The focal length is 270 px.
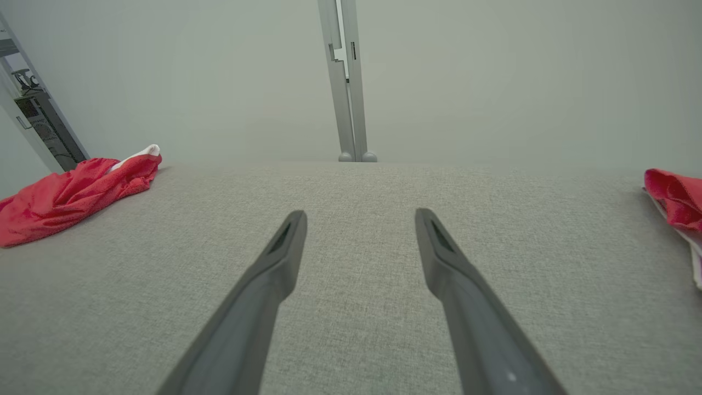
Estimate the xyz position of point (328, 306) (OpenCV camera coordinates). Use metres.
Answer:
(-0.015, 0.078, 0.191)

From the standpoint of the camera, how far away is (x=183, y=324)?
0.194 metres

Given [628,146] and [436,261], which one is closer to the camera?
[436,261]

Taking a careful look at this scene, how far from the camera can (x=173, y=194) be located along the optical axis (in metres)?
0.365

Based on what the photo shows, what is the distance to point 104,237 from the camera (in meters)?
0.297

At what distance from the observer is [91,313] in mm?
211

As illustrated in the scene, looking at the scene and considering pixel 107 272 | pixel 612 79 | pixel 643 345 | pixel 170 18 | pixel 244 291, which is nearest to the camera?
pixel 244 291

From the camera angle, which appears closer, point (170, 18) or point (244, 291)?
point (244, 291)

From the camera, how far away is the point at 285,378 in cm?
15.6

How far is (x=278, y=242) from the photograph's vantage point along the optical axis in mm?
90

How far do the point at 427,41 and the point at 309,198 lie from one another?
0.455 m

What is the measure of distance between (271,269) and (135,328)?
196 millimetres

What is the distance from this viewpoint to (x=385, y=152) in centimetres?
71.7

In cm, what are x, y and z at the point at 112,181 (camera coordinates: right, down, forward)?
(-32.8, -1.9, 36.3)

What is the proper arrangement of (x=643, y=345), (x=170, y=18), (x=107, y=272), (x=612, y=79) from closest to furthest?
(x=643, y=345)
(x=107, y=272)
(x=612, y=79)
(x=170, y=18)

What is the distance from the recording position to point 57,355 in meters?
0.185

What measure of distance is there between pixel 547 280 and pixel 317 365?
0.168 metres

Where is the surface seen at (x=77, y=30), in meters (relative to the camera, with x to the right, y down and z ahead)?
(-0.768, -0.465, 0.713)

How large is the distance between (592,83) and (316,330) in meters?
0.691

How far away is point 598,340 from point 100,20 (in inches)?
44.27

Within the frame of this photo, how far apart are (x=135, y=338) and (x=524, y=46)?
0.717 metres

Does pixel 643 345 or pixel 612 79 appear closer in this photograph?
pixel 643 345

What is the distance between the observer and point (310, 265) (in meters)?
0.224
